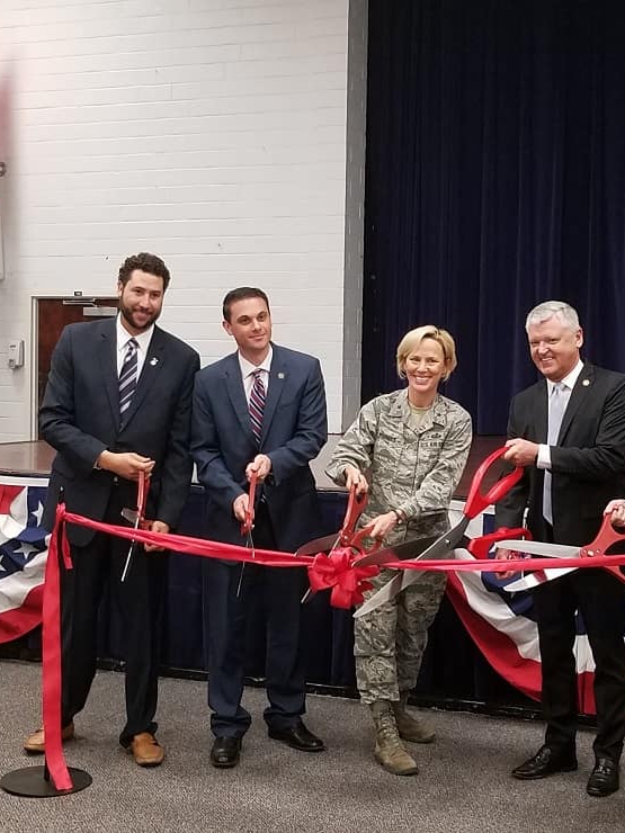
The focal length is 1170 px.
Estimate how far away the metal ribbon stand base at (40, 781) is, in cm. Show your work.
Edge pixels: (0, 781), (92, 781)
Physical span ~ 26.4 cm
Apparent span = 92 - 0 = 92 px
Distance = focal length * physical span / apparent span = 1170 * 26.4 / 92 = 335.7 cm
